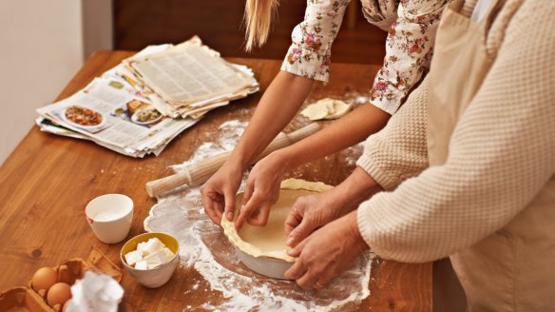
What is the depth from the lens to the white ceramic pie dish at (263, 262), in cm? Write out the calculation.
Opposite edges: (235, 250), (292, 264)
Actual size parallel to the image plane ≈ 11.9 cm
Size in the image = √((292 − 235)² + (264 − 250)²) = 59 px
Focal length ≈ 610 px
Distance from the camera = focal length × actual size ÷ size in the image = 610 × 11.9 ÷ 59 = 123.0 cm
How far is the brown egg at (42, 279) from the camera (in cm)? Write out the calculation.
Opposite edges: (31, 280), (57, 280)
Actual size parallel to the image plane ≈ 4.9 cm
Size in the image = 57 − 31 = 26 px
Distance from the camera = focal length × actual size ÷ size in the image = 610 × 4.9 ÷ 26 = 115.0 cm
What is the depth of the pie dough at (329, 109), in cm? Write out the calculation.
Opposite edges: (301, 111), (352, 106)
Actual size parallel to the image plane ≈ 15.3 cm
Size in the image = √((352 − 301)² + (111 − 106)²) = 51 px
Distance from the camera = focal length × actual size ÷ size in the image = 610 × 15.3 ÷ 51 = 183.0 cm
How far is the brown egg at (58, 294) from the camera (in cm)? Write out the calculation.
Opposite edges: (46, 295), (71, 295)
Actual size parallel to the image plane ≈ 4.4 cm
Size in the image = 71 − 46 = 25 px
Distance from the camera = focal length × actual size ÷ size in the image = 610 × 4.4 ÷ 25 = 107.4 cm
